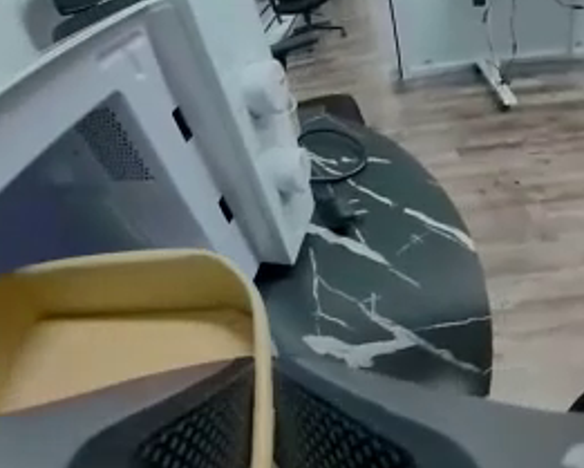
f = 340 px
Find the real distance, not the image one, between point (558, 34) and point (529, 57).
=> 0.23 m
Roughly how much farther back than point (529, 57) is point (390, 52)?
=> 0.61 m
Give me the depth of point (558, 34).
=> 1.54 m
Depth ordering question: point (473, 245) in front of point (211, 34) relative to the camera? True or false?
=> False
Which one is closer to the lens, point (421, 211) or point (475, 16), in this image?
=> Point (421, 211)
What distance separates point (211, 34) from point (390, 52)?
=> 2.58 m
